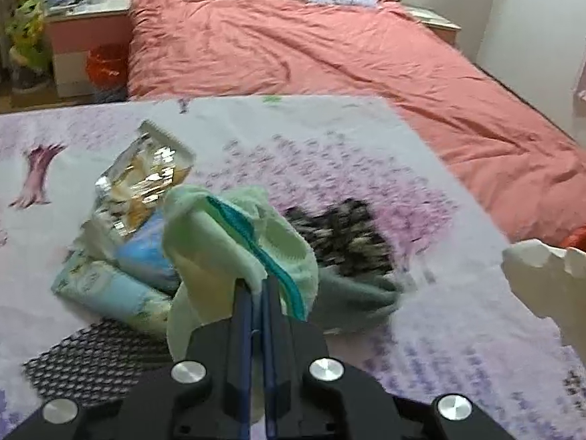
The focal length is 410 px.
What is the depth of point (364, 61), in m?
1.396
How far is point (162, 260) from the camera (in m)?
0.258
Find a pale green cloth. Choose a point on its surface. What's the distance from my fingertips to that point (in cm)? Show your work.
Where the fingertips would meet: pixel (255, 301), depth ≈ 13.1 cm
Pale green cloth: pixel (205, 246), depth ≈ 12.5 cm
Ahead = object depth - fingertip depth = 12.5 - 13.1 = -0.6 cm
Right of the fingertips ≈ -1.6 cm
Down from the fingertips ≈ -1.9 cm
Straight-line distance = √(ahead² + right² + down²) = √((-0.6)² + (-1.6)² + (-1.9)²) = 2.6 cm
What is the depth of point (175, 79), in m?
1.120
